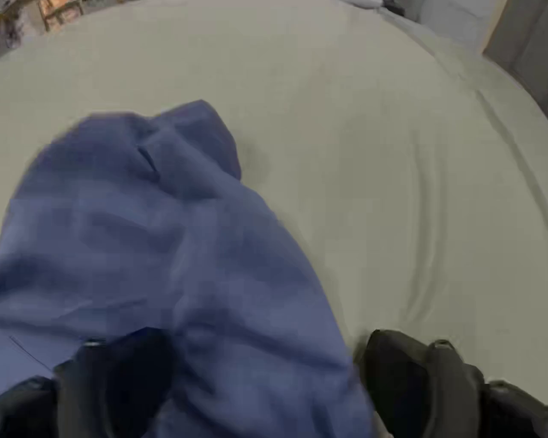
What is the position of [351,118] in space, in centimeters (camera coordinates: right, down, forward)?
(5.0, -6.5, 14.3)

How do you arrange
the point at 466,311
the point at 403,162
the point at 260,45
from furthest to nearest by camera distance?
the point at 260,45 → the point at 403,162 → the point at 466,311

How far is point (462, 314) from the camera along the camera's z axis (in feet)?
0.32

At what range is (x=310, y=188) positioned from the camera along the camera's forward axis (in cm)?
11.6

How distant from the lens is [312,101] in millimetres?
145

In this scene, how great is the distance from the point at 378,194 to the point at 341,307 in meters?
0.06

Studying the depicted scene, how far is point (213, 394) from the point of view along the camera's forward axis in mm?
64

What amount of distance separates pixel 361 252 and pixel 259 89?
11.7 centimetres

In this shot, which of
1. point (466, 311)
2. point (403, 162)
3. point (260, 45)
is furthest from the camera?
point (260, 45)

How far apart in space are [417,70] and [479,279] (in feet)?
0.69

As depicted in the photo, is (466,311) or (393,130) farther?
(393,130)

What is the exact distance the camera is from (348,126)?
13.9 centimetres

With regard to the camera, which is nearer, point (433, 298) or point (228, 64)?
point (433, 298)

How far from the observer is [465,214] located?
12.0 cm

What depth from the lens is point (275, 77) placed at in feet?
0.49

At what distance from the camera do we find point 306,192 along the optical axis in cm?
11.4

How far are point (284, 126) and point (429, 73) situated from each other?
0.665ft

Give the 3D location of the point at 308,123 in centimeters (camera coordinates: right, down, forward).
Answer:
(2.0, -5.6, 13.6)

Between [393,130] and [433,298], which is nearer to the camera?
[433,298]

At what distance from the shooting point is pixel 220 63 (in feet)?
0.50

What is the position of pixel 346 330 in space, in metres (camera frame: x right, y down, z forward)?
(0.026, 0.039, 0.078)

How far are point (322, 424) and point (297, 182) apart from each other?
0.336 ft

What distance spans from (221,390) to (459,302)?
12.2 cm
